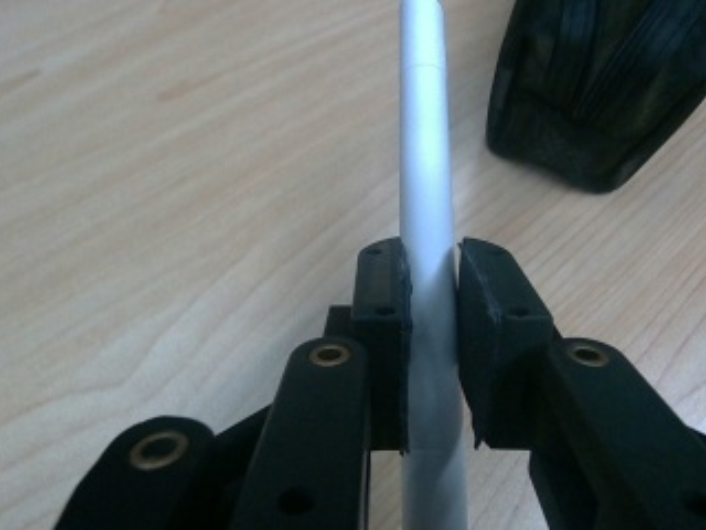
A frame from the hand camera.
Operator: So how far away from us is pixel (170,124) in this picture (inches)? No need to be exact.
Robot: 8
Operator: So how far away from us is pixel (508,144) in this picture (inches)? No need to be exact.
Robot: 7
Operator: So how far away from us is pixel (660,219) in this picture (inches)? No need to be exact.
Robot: 7
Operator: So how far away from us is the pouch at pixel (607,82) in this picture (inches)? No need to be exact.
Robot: 6
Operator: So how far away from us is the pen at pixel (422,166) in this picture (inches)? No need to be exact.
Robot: 5
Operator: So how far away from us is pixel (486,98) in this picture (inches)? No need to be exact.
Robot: 8
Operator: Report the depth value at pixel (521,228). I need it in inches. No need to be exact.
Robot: 7
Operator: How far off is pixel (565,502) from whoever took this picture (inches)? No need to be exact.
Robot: 3
